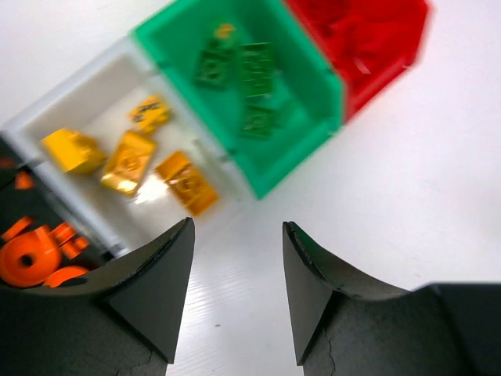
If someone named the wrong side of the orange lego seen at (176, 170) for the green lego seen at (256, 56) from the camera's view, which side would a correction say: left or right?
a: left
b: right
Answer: b: right
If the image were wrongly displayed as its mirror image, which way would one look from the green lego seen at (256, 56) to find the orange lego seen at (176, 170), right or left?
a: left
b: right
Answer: b: right
